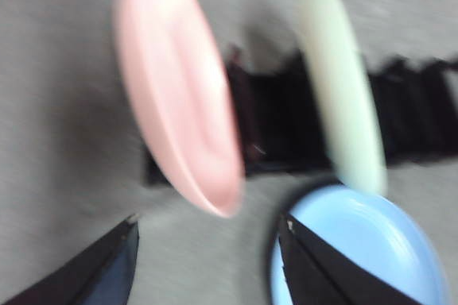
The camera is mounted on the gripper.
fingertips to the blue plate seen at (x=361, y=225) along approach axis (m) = 0.237
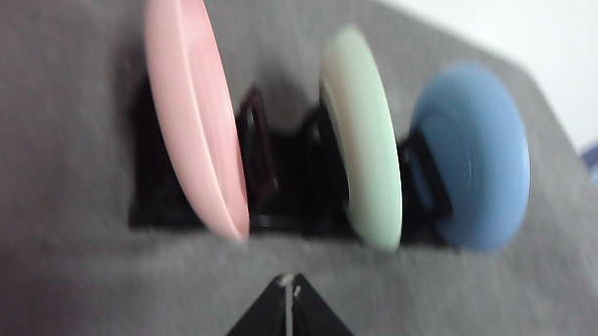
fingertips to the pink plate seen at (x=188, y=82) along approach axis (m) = 0.127
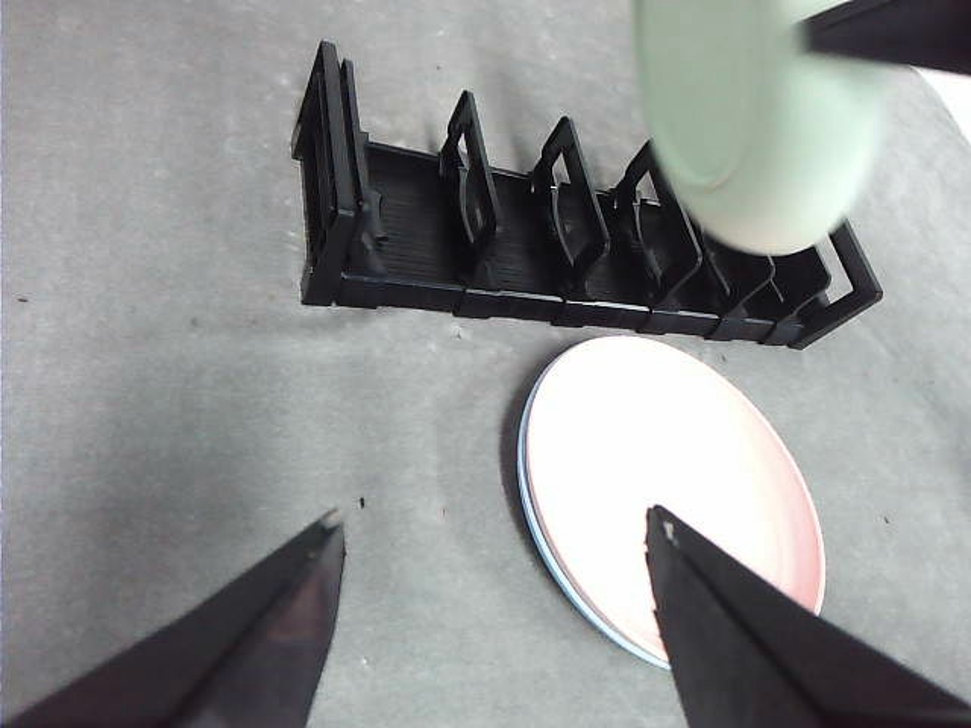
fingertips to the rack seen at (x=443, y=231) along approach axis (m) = 0.336
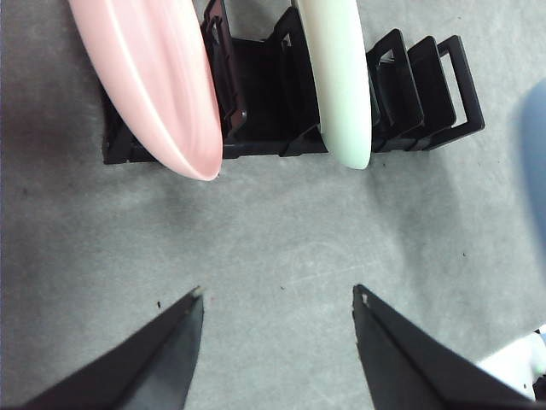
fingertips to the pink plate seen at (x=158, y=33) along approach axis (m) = 0.202
